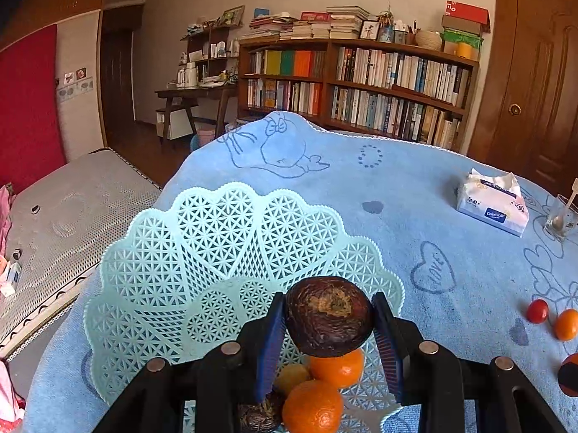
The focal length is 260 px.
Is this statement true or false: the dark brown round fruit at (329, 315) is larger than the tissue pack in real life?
false
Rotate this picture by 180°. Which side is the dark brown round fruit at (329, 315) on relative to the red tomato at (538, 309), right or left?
right
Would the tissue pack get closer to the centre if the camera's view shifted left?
no
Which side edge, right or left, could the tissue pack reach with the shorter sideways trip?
right
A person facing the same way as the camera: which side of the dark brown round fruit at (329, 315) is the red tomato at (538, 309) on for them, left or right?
right
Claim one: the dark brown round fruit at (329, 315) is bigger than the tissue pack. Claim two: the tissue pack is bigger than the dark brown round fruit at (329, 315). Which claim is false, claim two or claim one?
claim one
